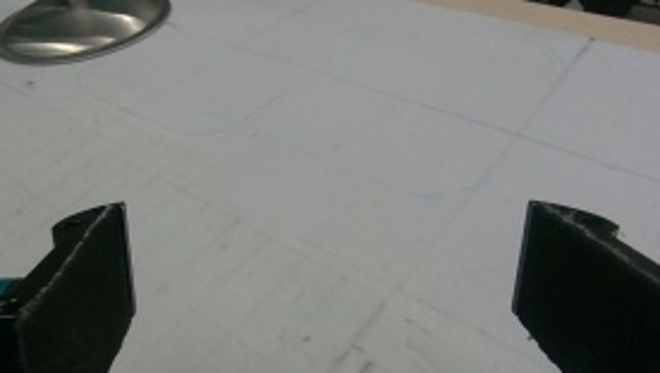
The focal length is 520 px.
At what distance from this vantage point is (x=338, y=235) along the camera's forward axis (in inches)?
9.03

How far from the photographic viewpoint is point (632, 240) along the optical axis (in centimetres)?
22.4

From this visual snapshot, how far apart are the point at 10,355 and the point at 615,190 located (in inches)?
9.97

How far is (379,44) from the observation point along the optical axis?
1.206 feet

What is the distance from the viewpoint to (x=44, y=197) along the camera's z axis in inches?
9.88

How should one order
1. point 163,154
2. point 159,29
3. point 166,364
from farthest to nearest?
point 159,29 → point 163,154 → point 166,364

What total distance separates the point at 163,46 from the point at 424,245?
0.848ft

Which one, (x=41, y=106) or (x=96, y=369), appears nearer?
(x=96, y=369)

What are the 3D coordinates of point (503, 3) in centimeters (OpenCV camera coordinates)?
(12.7, -13.6, 41.1)

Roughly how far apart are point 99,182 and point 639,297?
0.808ft

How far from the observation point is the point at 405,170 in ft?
0.860

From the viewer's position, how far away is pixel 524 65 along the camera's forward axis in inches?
13.26

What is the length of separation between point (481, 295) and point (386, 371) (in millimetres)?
51

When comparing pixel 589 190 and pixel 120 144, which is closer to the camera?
pixel 589 190

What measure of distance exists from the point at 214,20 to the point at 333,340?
0.304 meters

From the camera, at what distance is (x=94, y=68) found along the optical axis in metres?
0.356

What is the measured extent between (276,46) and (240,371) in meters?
0.252

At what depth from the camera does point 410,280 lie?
0.688ft

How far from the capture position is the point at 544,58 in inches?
13.49

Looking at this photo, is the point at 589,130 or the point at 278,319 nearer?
the point at 278,319

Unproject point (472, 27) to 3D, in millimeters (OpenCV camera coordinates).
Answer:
(97, -110, 380)

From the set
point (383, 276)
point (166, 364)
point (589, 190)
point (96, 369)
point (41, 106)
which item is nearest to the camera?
point (96, 369)

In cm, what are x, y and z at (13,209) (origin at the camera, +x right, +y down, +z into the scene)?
(-16.0, 1.1, 24.4)
